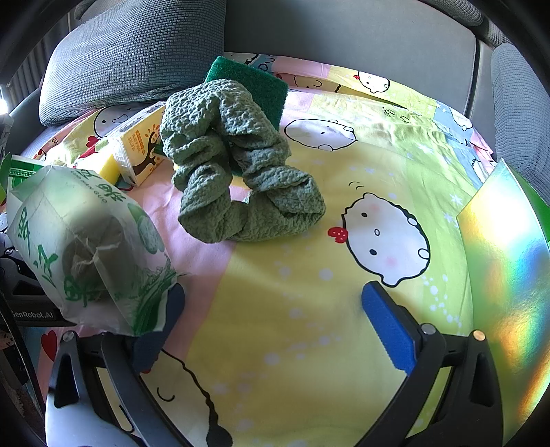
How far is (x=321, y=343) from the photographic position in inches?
3.49

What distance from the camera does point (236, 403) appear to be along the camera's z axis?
69mm

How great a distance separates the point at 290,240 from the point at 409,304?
83mm

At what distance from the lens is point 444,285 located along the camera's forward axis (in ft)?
0.335

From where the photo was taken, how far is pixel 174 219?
13.4 centimetres

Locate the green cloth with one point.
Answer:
(237, 165)

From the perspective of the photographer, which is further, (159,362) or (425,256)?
(425,256)

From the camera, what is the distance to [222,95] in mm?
86

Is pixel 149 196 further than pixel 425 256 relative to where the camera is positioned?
Yes

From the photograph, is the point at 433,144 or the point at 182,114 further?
the point at 433,144

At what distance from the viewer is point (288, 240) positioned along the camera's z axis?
0.410ft

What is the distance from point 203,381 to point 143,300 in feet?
0.162

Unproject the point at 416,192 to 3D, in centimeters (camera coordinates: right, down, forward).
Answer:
(12.6, -2.9, 15.6)

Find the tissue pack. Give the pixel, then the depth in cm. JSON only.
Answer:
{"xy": [141, 148], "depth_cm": 14.1}

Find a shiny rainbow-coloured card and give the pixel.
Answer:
(509, 275)

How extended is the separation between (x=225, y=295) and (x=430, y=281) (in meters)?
0.126

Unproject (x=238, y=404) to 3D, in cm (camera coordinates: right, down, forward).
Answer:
(-1.7, 8.2, 6.9)

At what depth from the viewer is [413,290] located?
0.103m

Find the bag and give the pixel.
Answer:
(86, 248)

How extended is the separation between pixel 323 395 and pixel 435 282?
3.84 inches

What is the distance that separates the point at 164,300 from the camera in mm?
79
